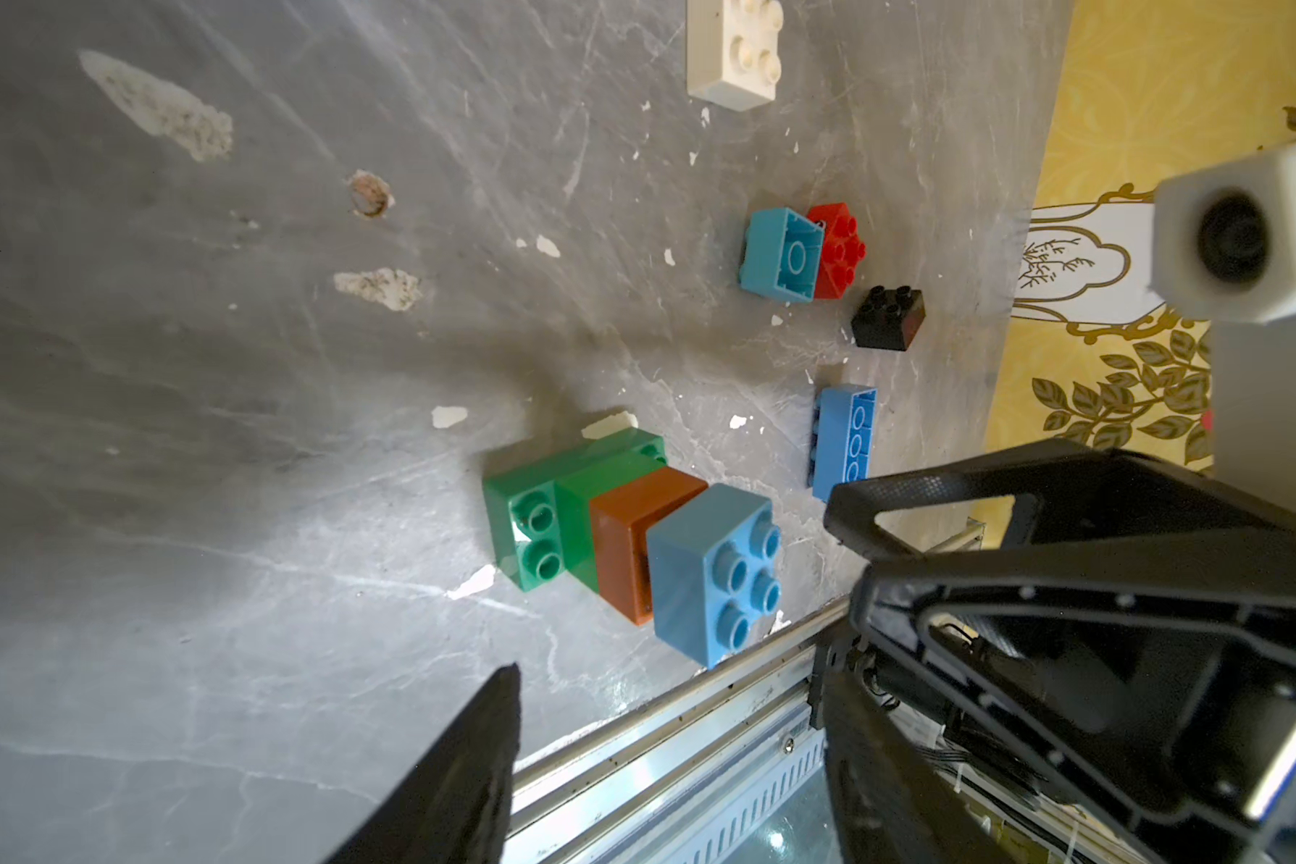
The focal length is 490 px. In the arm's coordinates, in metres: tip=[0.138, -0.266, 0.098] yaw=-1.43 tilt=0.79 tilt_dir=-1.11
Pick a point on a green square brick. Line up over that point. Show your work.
Green square brick: at (518, 493)
Going straight down, the gripper lands at: (474, 536)
Offset right in the image ~ 0.007 m
Offset up in the image ~ 0.017 m
Image right, in the arm's axes = (cos(yaw), sin(yaw)) = (cos(-1.43), sin(-1.43)) = (0.140, -0.990)
Image up, in the arm's axes = (-sin(yaw), cos(yaw)) = (0.990, 0.140)
Move = offset right * image right + offset up * image up = 0.007 * (0.140, -0.990) + 0.017 * (0.990, 0.140) = (0.018, -0.005) m
New position = tip + move = (0.138, -0.266) + (0.018, -0.005) = (0.156, -0.271) m
Distance to move = sqrt(0.018**2 + (-0.005)**2) = 0.019 m
Lined up before moving (within 0.02 m)? 0.019 < 0.02, so yes
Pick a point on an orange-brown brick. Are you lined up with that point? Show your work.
Orange-brown brick: at (624, 511)
Going straight down, the gripper lands at: (474, 536)
Offset right in the image ~ 0.023 m
Offset up in the image ~ 0.017 m
Image right, in the arm's axes = (cos(yaw), sin(yaw)) = (cos(-1.43), sin(-1.43)) = (0.140, -0.990)
Image up, in the arm's axes = (-sin(yaw), cos(yaw)) = (0.990, 0.140)
Move = offset right * image right + offset up * image up = 0.023 * (0.140, -0.990) + 0.017 * (0.990, 0.140) = (0.020, -0.020) m
New position = tip + move = (0.138, -0.266) + (0.020, -0.020) = (0.158, -0.286) m
Distance to move = sqrt(0.020**2 + (-0.020)**2) = 0.028 m
Lined up (within 0.02 m)? 0.028 >= 0.02, so no
